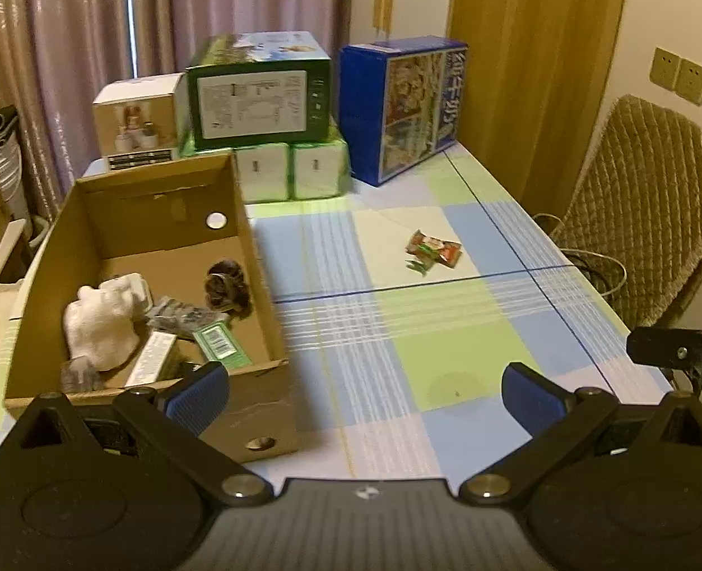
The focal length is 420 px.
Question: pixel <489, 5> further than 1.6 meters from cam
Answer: no

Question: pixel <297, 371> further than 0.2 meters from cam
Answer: yes

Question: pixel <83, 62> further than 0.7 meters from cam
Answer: yes

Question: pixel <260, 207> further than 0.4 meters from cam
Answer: yes

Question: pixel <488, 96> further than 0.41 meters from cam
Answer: yes

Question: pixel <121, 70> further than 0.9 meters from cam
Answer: yes

